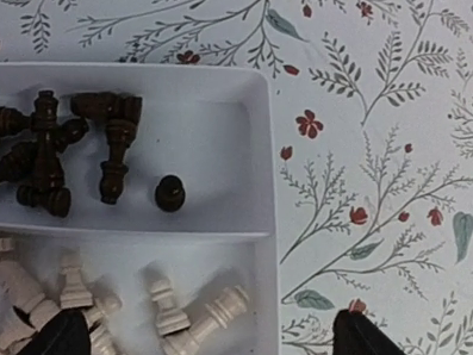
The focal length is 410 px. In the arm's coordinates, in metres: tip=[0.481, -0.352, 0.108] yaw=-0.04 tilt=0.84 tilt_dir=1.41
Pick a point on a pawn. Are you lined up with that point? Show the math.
Pawn: pixel (172, 318)
Where the gripper would land if it went straight down: (185, 309)
Gap right in the picture: about -0.007 m
Gap up in the picture: about -0.004 m
Picture right, in the arm's axes = (cos(yaw), sin(yaw)) = (cos(-0.04), sin(-0.04)) = (0.999, -0.040)
Picture up, in the arm's axes = (-sin(yaw), cos(yaw)) = (0.040, 0.999)
Move = gap right * picture right + gap up * picture up = -0.007 * (0.999, -0.040) + (-0.004) * (0.040, 0.999) = (-0.007, -0.004) m
Target = tip + move = (0.481, -0.352) + (-0.007, -0.004) = (0.474, -0.356) m
Distance to move = sqrt((-0.007)^2 + (-0.004)^2) = 0.008 m
Lined up (within 0.02 m)? 0.008 < 0.02, so yes
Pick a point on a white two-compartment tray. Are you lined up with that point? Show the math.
White two-compartment tray: pixel (206, 122)
Where the gripper would land if it went straight down: (185, 309)
Gap right in the picture: about 0.011 m
Gap up in the picture: about 0.101 m
Picture right, in the arm's axes = (cos(yaw), sin(yaw)) = (cos(-0.04), sin(-0.04)) = (0.999, -0.040)
Picture up, in the arm's axes = (-sin(yaw), cos(yaw)) = (0.040, 0.999)
Move = gap right * picture right + gap up * picture up = 0.011 * (0.999, -0.040) + 0.101 * (0.040, 0.999) = (0.015, 0.100) m
Target = tip + move = (0.481, -0.352) + (0.015, 0.100) = (0.496, -0.252) m
Distance to move = sqrt(0.015^2 + 0.100^2) = 0.101 m
Lined up (within 0.02 m)? 0.101 >= 0.02, so no
